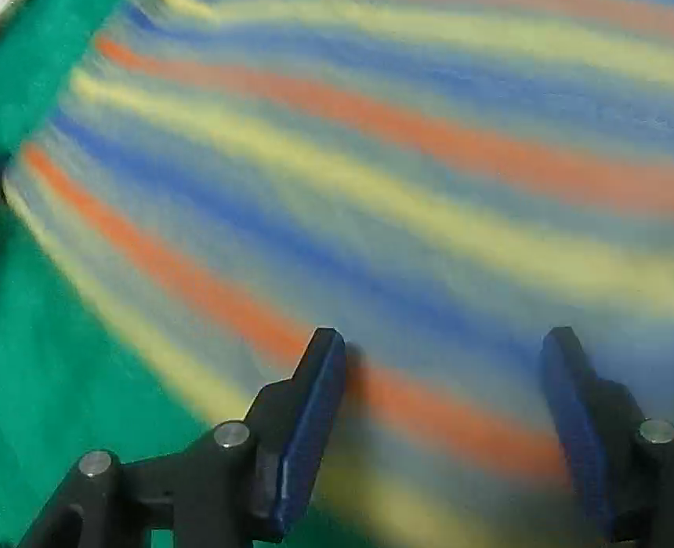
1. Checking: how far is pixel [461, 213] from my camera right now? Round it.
5in
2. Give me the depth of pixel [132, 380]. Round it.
6in
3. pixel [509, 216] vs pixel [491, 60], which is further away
pixel [491, 60]
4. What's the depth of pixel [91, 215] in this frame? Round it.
8in
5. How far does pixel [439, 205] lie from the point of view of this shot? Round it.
5in
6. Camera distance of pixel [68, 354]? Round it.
7in
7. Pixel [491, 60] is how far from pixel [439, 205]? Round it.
2in
